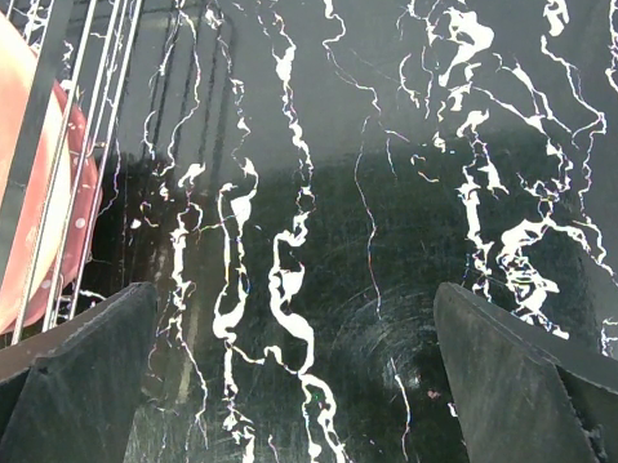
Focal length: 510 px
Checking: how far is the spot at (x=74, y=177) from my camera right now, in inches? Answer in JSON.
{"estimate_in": 13}

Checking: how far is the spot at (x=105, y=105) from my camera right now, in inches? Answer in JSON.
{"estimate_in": 15}

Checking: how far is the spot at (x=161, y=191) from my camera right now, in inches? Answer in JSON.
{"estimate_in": 14}

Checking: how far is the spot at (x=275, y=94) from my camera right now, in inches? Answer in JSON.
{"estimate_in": 14}

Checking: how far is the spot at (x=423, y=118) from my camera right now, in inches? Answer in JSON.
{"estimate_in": 13}

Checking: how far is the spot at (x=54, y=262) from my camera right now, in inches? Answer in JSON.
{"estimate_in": 13}

